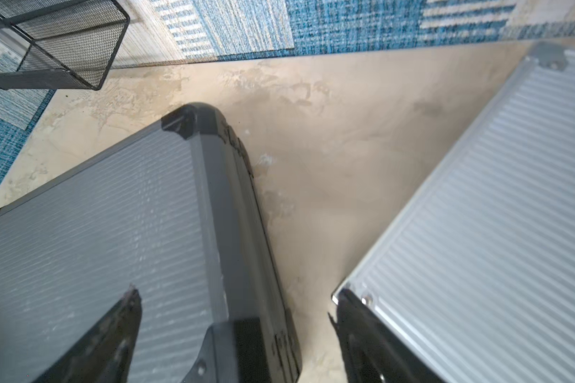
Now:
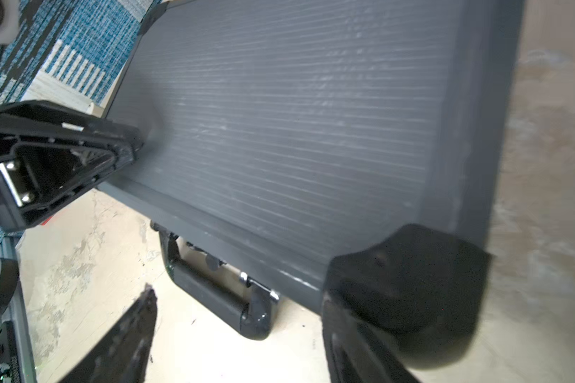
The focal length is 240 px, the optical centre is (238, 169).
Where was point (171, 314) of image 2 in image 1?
out of view
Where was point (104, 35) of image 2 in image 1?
out of view
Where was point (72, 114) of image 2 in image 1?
moved
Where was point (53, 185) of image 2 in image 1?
moved
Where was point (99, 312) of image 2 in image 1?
out of view
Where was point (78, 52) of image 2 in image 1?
out of view
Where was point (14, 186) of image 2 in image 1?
out of view
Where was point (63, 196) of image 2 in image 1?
moved
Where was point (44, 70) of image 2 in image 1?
out of view
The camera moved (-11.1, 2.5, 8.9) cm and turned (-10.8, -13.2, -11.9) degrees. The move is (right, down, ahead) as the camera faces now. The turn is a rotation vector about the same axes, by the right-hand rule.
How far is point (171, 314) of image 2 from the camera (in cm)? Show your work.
In image 1: out of view, so can't triangulate
Estimated depth ≈ 25.7 cm
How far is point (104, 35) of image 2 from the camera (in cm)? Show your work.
In image 1: out of view, so can't triangulate
Estimated depth ≈ 54.6 cm
